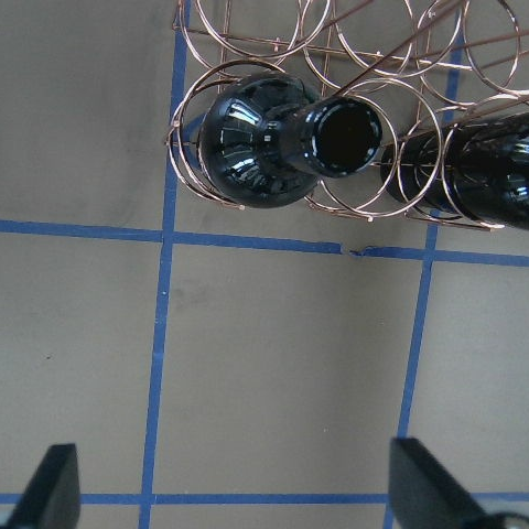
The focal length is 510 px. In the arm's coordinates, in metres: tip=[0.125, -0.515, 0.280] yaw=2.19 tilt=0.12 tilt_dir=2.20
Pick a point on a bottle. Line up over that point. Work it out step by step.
Bottle: at (271, 138)
Where the gripper would land: (168, 303)
Offset right in the image ~ 0.035 m
Offset up in the image ~ 0.109 m
Image right, in the arm's axes = (cos(yaw), sin(yaw)) = (cos(2.19), sin(2.19)) = (-0.580, 0.814)
Image up, in the arm's axes = (-sin(yaw), cos(yaw)) = (-0.814, -0.580)
Move = offset right * image right + offset up * image up = 0.035 * (-0.580, 0.814) + 0.109 * (-0.814, -0.580) = (-0.109, -0.035) m
Goal = tip + move = (0.125, -0.515) + (-0.109, -0.035) = (0.016, -0.550) m
Length of the move = sqrt((-0.109)**2 + (-0.035)**2) = 0.114 m
Already lined up (within 0.02 m)? 0.114 >= 0.02, so no
